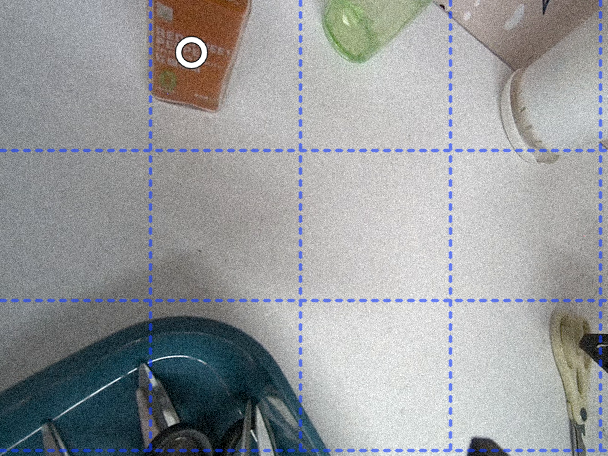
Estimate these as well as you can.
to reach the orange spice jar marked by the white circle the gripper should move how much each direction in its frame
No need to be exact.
Getting the fingertips onto the orange spice jar marked by the white circle requires moving 7cm to the left, 11cm up and 13cm forward.

